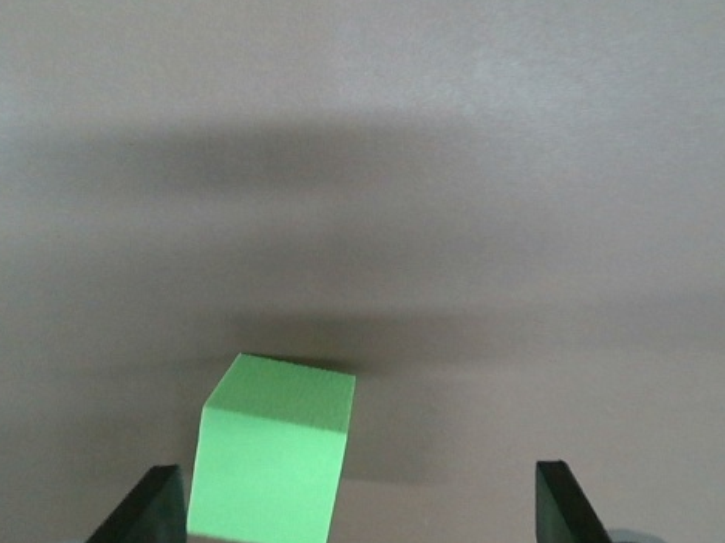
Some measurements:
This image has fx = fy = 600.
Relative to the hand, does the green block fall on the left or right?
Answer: left
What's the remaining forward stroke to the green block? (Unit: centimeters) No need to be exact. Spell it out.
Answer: eight centimetres
